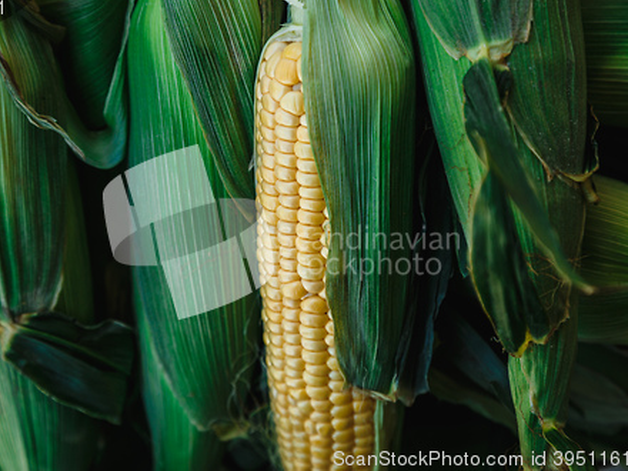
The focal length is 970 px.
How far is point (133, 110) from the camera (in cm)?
41.8
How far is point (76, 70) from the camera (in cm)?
42.4
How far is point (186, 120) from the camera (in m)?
0.402
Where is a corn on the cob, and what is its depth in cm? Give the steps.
Position in the image: (299, 280)
Edge pixels: (273, 44), (320, 468)
Span in the image = √((320 − 273)² + (468 − 44)²) = 427 px
True span ≈ 17.5 cm
Distance from the camera = focal length × true span ÷ span in the image = 970 × 17.5 ÷ 427 = 39.8 cm
